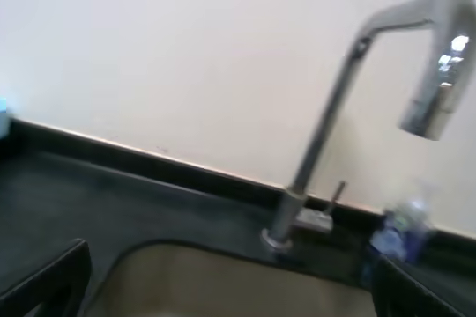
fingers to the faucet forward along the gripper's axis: 17 cm.
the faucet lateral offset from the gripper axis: Right: 16 cm.
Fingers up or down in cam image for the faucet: Up.
